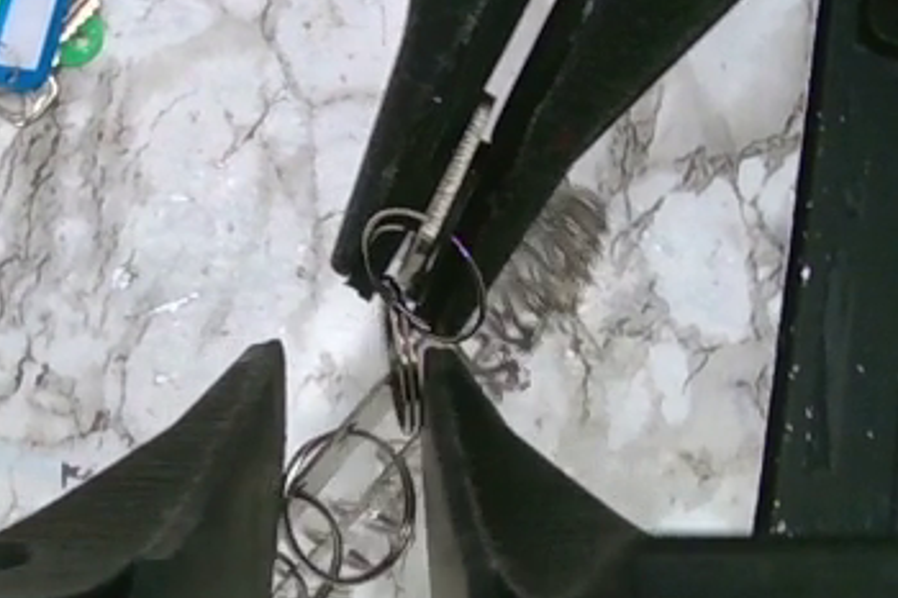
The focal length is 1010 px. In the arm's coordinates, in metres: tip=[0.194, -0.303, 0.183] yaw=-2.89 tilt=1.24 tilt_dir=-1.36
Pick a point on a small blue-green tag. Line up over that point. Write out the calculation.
Small blue-green tag: at (34, 29)
Where the gripper would land: (320, 500)
Offset right in the picture ≈ -0.099 m
Offset up in the picture ≈ 0.149 m
Picture right, in the arm's axes = (cos(yaw), sin(yaw)) = (cos(-2.89), sin(-2.89)) = (-0.969, -0.249)
Picture up, in the arm's axes = (-sin(yaw), cos(yaw)) = (0.249, -0.969)
Move = offset right × picture right + offset up × picture up = -0.099 × (-0.969, -0.249) + 0.149 × (0.249, -0.969) = (0.133, -0.120) m
Goal = tip + move = (0.194, -0.303) + (0.133, -0.120) = (0.327, -0.423) m
Length of the move = √(0.133² + (-0.120)²) = 0.179 m
Lined up already (within 0.02 m)? 0.179 ≥ 0.02, so no
